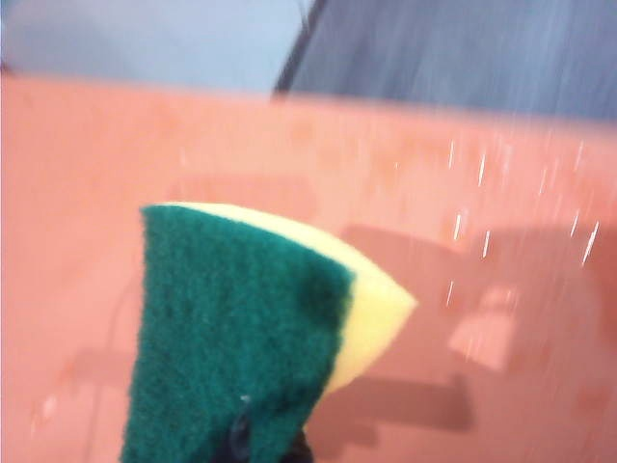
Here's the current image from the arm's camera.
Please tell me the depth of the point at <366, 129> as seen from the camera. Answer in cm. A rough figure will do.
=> about 25 cm
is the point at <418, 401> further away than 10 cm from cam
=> yes
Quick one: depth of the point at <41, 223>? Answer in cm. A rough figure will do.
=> about 30 cm
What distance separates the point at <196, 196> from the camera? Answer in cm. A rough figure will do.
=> about 27 cm
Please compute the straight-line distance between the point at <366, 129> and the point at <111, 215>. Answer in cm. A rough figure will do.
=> about 17 cm
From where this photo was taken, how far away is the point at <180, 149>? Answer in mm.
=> about 287 mm
